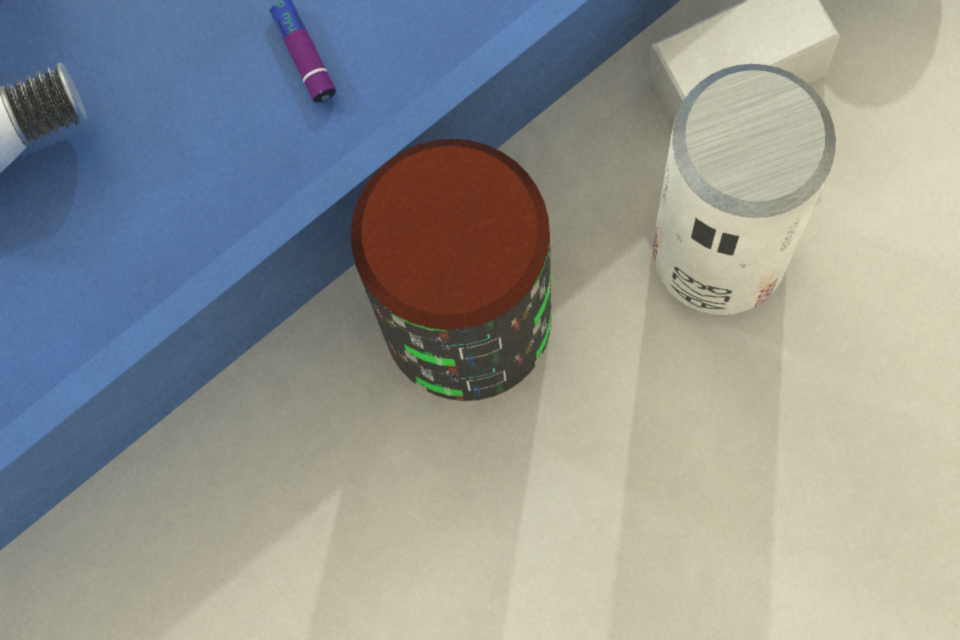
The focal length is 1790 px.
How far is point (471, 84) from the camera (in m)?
0.653
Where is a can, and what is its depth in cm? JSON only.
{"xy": [740, 186], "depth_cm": 57.7}
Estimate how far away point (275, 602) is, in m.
0.684
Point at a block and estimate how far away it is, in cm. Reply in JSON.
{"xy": [740, 41], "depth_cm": 68.7}
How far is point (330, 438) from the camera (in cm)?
69.9
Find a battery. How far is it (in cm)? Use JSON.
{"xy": [302, 51], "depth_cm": 72.5}
